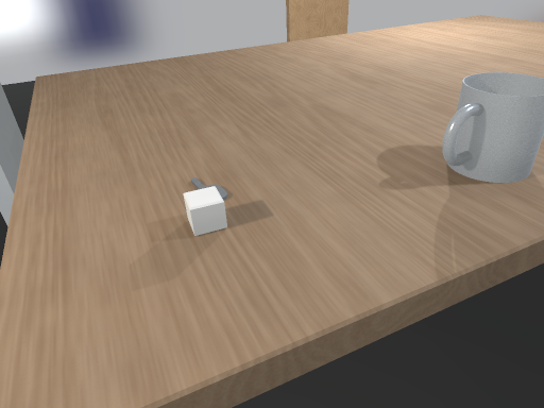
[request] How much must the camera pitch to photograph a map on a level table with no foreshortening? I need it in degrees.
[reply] 58°
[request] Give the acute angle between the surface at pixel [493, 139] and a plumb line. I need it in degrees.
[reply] 0°
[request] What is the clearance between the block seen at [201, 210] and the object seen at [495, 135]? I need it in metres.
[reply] 0.181 m
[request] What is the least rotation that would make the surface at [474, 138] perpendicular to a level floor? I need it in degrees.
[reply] 0°
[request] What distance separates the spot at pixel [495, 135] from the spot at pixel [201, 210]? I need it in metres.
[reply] 0.240 m
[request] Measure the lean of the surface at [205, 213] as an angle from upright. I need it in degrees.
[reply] 0°
